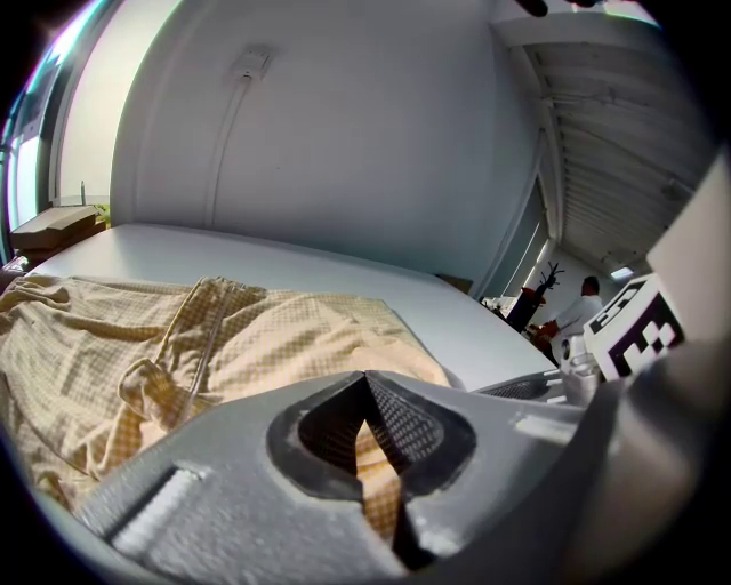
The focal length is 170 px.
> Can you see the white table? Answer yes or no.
yes
